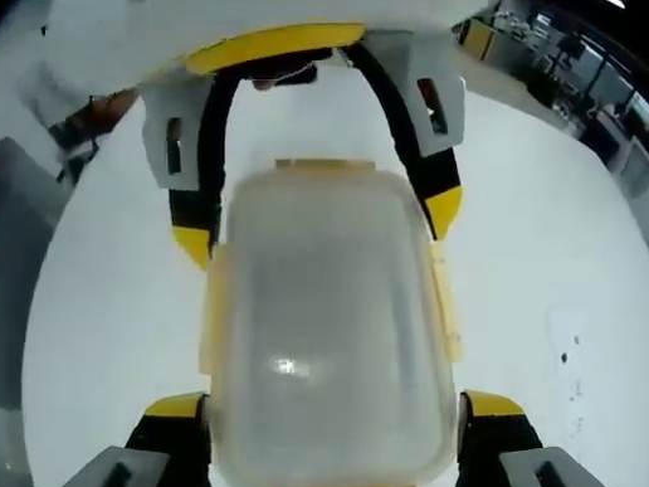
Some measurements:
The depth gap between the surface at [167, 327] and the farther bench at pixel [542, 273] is 4.8 centimeters.
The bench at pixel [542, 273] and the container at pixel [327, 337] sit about 25.3 centimeters from each other.
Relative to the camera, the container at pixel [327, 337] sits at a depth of 13.4 centimeters.
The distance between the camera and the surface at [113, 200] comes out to 23.4 centimeters.
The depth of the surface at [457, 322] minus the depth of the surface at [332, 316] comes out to 4.9 centimeters.
